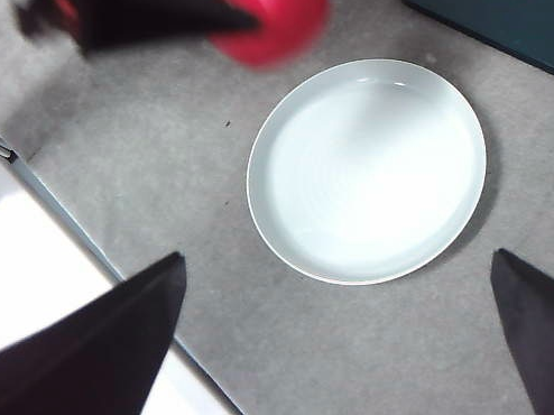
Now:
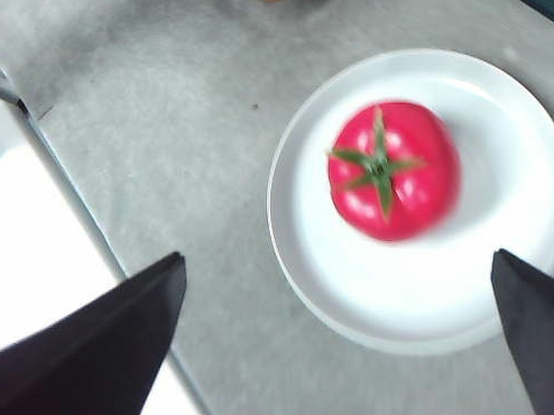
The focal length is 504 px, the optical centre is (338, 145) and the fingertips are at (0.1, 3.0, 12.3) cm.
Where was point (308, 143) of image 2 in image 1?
[276, 144]
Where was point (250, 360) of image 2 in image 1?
[243, 326]
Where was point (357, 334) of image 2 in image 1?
[333, 286]
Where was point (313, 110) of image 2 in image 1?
[278, 117]
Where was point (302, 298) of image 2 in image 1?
[284, 263]
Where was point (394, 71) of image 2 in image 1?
[340, 79]
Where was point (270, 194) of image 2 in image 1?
[249, 187]
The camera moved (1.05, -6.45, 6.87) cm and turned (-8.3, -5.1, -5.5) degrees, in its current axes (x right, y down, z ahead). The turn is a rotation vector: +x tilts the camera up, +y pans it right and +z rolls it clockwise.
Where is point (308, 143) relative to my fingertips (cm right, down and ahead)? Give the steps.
Same point in image 1: (276, 144)
Lens distortion: small
Corrected for the turn = (276, 144) rotated by (8.3, 5.1, 5.5) degrees = (325, 67)
Shift in y = 67 - 143 = -76 px
Pixels from centre = 67 - 145 = -78 px
Depth = (focal length * move down - pixels from centre * move ahead) / shift = (504 * (-6.45) - (-78) * 6.87) / (-76) = (-3250.8 - (-535.86)) / (-76) = -2714.94 / (-76) = 35.7 cm
Right of the camera = (x - centre x) * depth / focal length = (308 - 338) * 35.7 / 504 = -2.1 cm
Down from the camera = (y - centre y) * depth / focal length = (143 - 145) * 35.7 / 504 = -0.1 cm
Offset = (right, down, depth) - fingertips = (-2.1, -0.1, 35.7) - (0.1, 3.0, 12.3) = (-2.2, -3.1, 23.4) cm
Between the fingers? no
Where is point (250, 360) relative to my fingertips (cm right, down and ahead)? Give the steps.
Same point in image 1: (243, 326)
Lens distortion: small
Corrected for the turn = (243, 326) rotated by (8.3, 5.1, 5.5) degrees = (279, 238)
Shift in y = 238 - 360 = -122 px
Pixels from centre = 238 - 145 = 93 px
Depth = (focal length * move down - pixels from centre * move ahead) / shift = (504 * (-6.45) - 93 * 6.87) / (-122) = (-3250.8 - 638.91) / (-122) = -3889.71 / (-122) = 31.9 cm
Right of the camera = (x - centre x) * depth / focal length = (250 - 338) * 31.9 / 504 = -5.6 cm
Down from the camera = (y - centre y) * depth / focal length = (360 - 145) * 31.9 / 504 = 13.6 cm
Offset = (right, down, depth) - fingertips = (-5.6, 13.6, 31.9) - (0.1, 3.0, 12.3) = (-5.7, 10.6, 19.6) cm
Between the fingers? no
